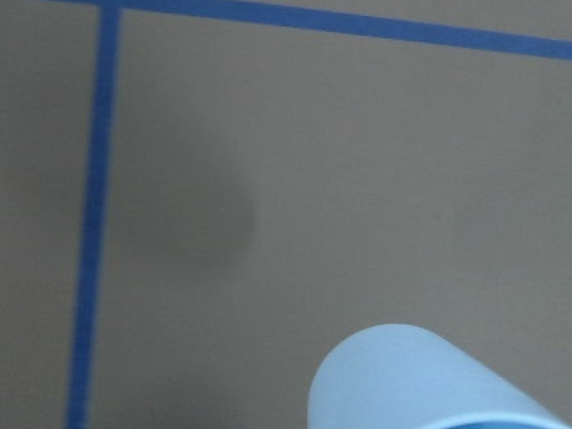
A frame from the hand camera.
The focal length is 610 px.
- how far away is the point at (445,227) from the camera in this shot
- 13.0 in
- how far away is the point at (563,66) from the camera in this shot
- 13.0 in
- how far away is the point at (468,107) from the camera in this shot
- 12.7 in
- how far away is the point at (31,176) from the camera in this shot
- 11.3 in
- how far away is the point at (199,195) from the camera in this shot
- 11.9 in
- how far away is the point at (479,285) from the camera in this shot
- 13.3 in
